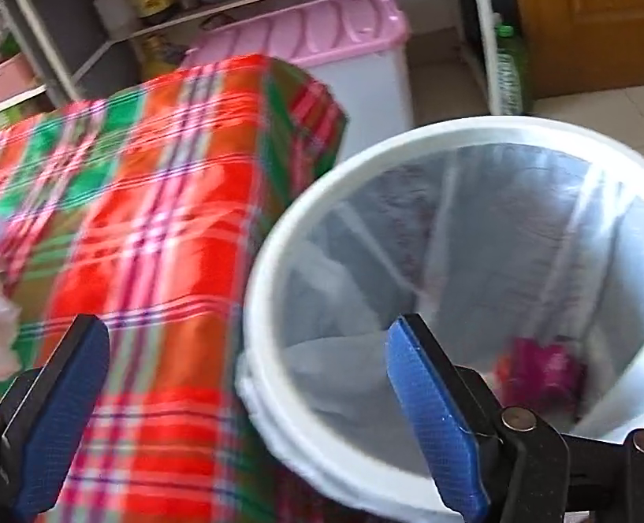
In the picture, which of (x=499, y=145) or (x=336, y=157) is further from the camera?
(x=336, y=157)

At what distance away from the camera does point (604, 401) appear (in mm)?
228

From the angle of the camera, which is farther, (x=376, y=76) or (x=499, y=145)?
(x=376, y=76)

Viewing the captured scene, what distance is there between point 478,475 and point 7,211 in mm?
461

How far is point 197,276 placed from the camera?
0.264 m

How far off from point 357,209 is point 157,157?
0.587ft

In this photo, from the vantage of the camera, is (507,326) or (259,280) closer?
(259,280)

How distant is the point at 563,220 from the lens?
0.294 m

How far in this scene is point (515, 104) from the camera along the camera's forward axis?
1046 mm

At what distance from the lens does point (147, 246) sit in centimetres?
29.6

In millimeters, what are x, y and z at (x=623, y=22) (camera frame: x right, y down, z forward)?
(787, -551, 938)

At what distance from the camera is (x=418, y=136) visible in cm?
30.4

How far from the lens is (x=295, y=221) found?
278 millimetres

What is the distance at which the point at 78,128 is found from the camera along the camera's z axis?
0.464m

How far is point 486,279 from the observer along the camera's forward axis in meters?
0.350

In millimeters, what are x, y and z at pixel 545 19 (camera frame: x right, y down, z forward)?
(562, -552, 977)

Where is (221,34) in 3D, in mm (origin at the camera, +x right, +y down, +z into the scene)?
(-248, -587, 1139)

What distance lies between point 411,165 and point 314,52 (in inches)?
27.32

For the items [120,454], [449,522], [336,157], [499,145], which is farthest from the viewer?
[336,157]

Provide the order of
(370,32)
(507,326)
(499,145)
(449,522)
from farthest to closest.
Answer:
(370,32) > (507,326) > (499,145) > (449,522)

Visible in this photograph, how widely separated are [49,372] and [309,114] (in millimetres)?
472

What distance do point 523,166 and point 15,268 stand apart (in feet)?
1.228

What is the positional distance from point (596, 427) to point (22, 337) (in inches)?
13.51
